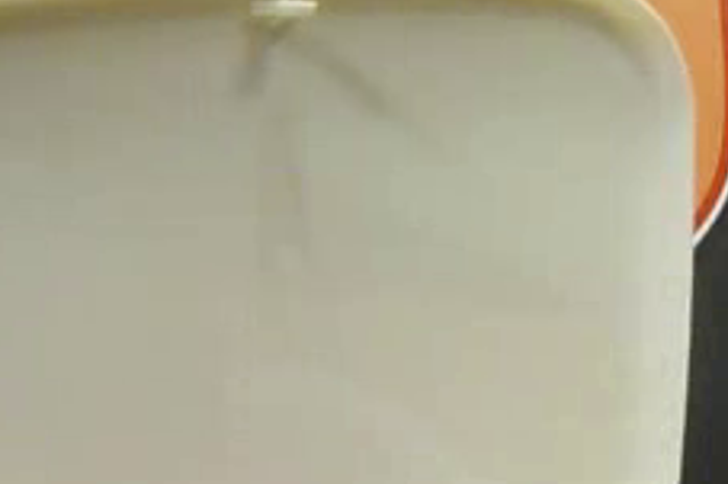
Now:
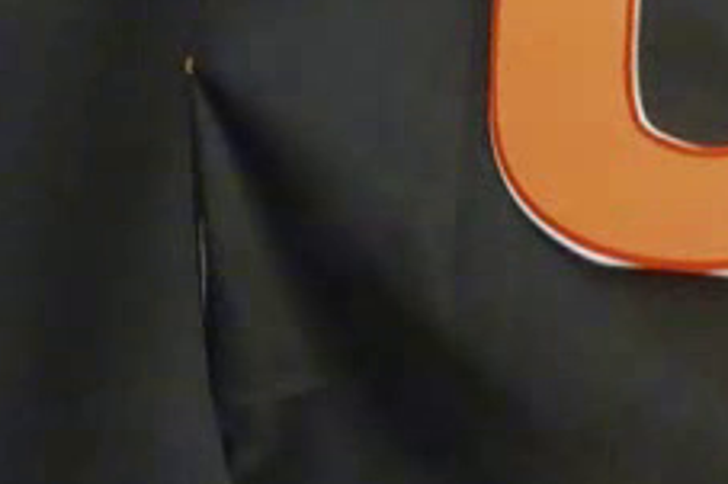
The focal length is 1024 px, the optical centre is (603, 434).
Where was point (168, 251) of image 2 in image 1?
out of view
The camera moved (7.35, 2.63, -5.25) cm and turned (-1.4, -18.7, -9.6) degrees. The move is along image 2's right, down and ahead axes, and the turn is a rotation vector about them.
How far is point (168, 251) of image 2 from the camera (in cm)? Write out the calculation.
In image 1: out of view, so can't triangulate
Depth ≈ 72.2 cm
